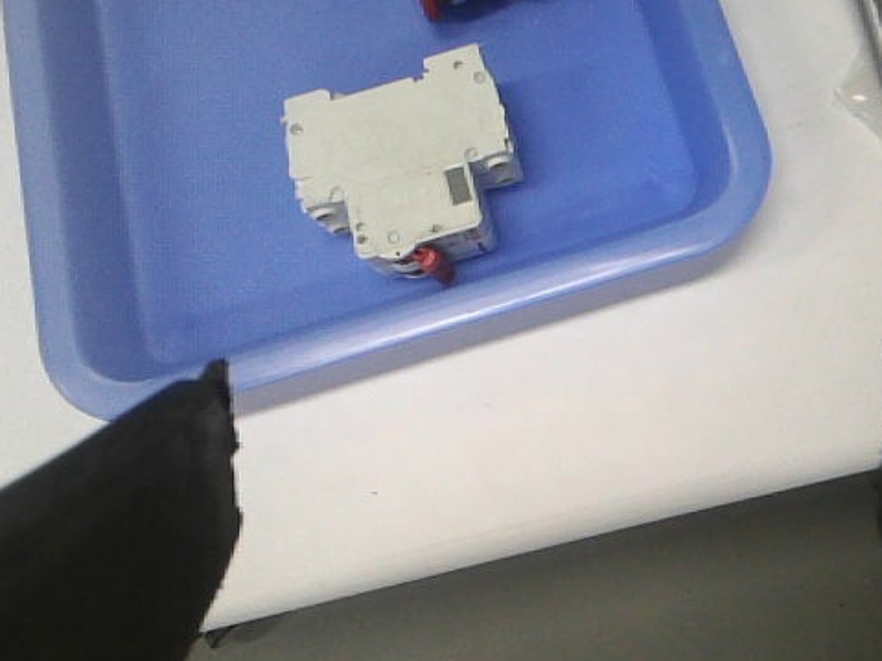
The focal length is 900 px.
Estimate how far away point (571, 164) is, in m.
0.342
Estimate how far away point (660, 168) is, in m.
0.338
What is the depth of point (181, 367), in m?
0.326
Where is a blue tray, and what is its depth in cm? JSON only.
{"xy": [162, 35], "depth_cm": 37.4}
